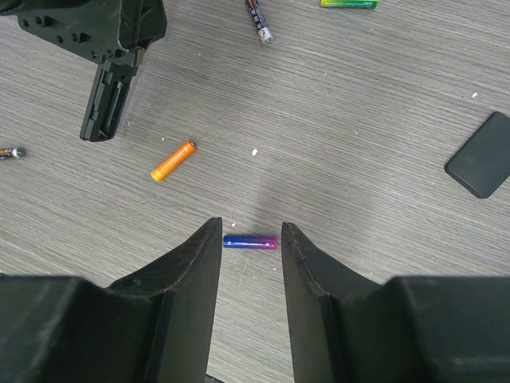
From the lens, the orange battery is about 0.258 meters away.
From the lens, the small black back cover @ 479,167 is about 0.229 meters away.
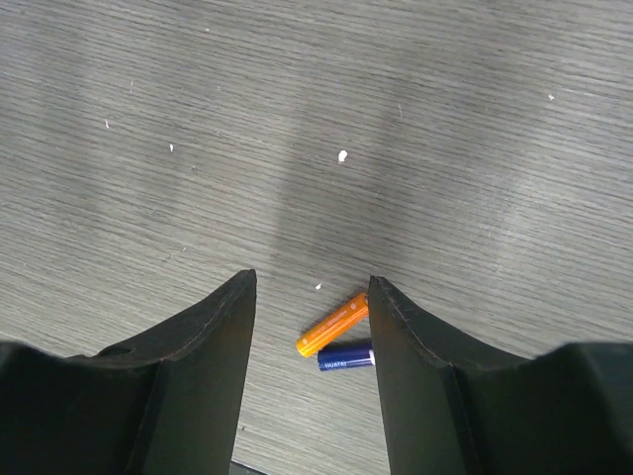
From the lens, the orange battery is about 0.182 meters away.
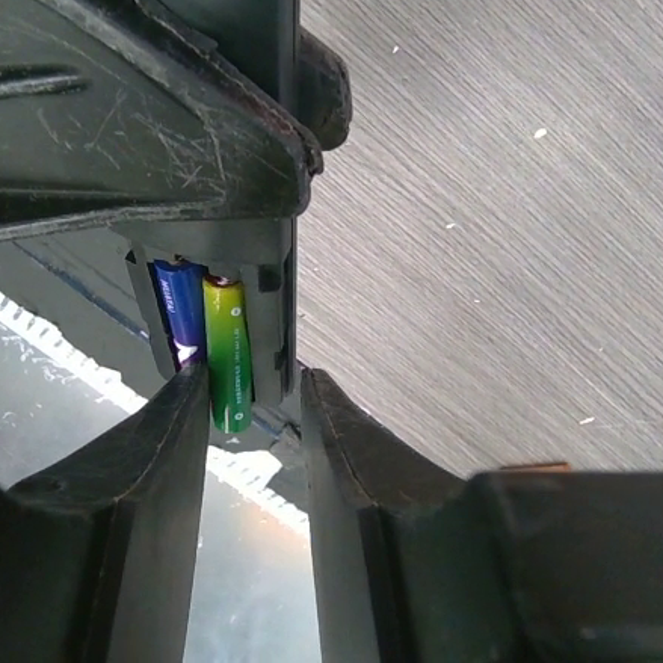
From the lens, the green battery @ 227,342 is about 0.127 meters away.
